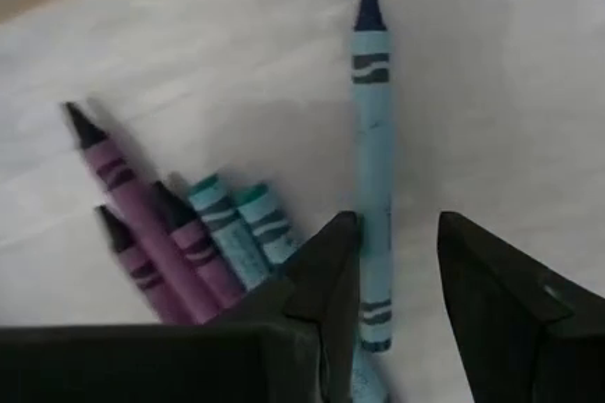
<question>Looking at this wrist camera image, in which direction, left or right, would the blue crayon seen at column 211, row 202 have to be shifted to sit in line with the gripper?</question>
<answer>right</answer>
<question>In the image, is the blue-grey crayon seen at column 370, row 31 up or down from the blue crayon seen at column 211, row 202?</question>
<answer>up</answer>
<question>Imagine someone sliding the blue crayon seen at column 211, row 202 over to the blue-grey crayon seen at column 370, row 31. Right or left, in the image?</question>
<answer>right</answer>
